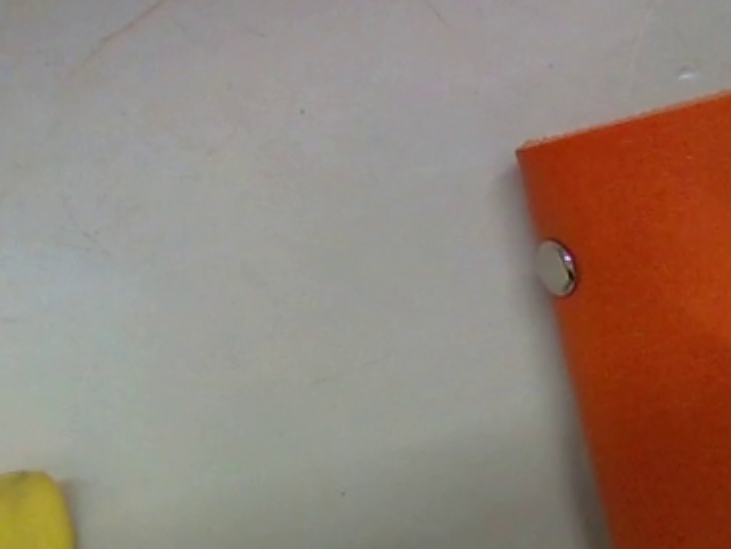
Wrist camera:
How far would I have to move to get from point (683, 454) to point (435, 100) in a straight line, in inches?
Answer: About 1.9 inches, straight-line.
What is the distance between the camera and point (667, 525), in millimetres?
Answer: I'd estimate 89 millimetres.
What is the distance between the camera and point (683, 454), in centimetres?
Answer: The camera is 8.7 centimetres from point (683, 454).
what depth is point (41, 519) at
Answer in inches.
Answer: 3.7 inches.
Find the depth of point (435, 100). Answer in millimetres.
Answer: 94 millimetres or so.
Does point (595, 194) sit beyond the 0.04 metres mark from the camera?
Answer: Yes.
